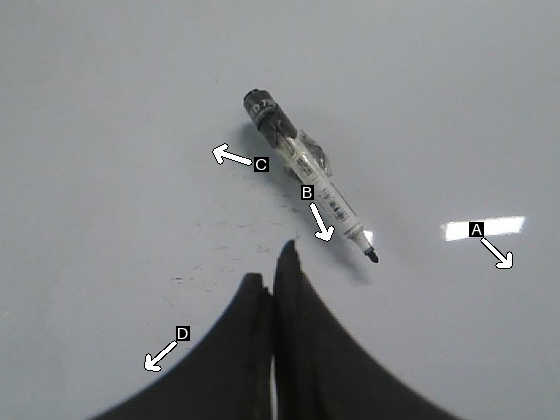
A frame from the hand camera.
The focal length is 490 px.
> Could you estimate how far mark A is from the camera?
about 12.5 in
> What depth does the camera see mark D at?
about 12.9 in
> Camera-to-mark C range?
about 13.7 in
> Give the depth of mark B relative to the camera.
about 13.1 in
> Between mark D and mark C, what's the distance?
about 6.0 in
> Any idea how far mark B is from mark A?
about 4.6 in
